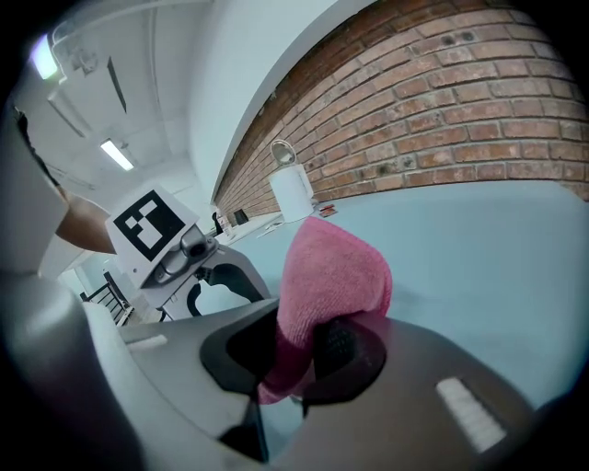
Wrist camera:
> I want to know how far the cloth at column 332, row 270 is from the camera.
8.8 cm
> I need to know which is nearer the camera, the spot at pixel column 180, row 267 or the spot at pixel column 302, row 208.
the spot at pixel column 180, row 267
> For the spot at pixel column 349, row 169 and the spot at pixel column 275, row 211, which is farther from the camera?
the spot at pixel column 275, row 211
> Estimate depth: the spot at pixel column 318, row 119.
49.9 cm
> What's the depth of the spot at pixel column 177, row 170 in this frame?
266.1 cm
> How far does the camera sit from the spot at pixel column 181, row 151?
265.8 cm
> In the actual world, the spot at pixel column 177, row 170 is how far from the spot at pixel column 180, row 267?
411.0 cm
